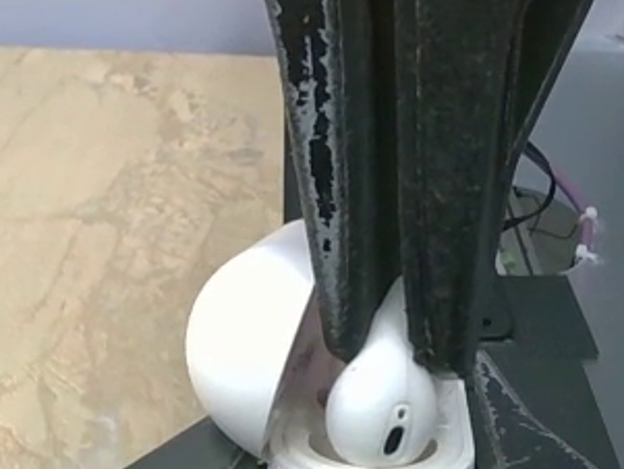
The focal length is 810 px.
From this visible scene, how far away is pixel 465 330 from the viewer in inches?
3.37

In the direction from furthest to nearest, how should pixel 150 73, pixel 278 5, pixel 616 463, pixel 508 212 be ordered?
pixel 150 73, pixel 508 212, pixel 616 463, pixel 278 5

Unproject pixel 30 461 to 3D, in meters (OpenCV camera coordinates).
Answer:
(-0.119, 0.097, 0.364)

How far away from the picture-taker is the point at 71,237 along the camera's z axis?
1.590 ft

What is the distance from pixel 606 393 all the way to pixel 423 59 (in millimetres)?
352

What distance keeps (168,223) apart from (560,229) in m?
0.237

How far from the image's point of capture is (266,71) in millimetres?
657

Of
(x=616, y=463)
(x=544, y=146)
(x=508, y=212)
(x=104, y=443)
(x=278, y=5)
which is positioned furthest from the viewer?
(x=544, y=146)

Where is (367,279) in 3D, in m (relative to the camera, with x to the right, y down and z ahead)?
(0.006, 0.005, 0.086)

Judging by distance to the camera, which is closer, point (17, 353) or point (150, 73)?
point (17, 353)

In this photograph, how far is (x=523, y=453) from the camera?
92mm

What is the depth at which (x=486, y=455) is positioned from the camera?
92mm

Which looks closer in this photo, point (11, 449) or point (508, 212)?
point (11, 449)

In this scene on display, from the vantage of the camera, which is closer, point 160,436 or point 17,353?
point 160,436

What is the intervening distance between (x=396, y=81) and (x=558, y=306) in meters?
0.383

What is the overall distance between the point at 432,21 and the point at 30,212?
46.5cm

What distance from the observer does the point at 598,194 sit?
51.9 cm

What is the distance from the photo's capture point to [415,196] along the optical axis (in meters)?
0.078

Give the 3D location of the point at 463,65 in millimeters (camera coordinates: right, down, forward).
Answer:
(14, -15, 71)

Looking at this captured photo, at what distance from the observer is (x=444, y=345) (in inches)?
3.37

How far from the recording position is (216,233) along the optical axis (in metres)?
0.491
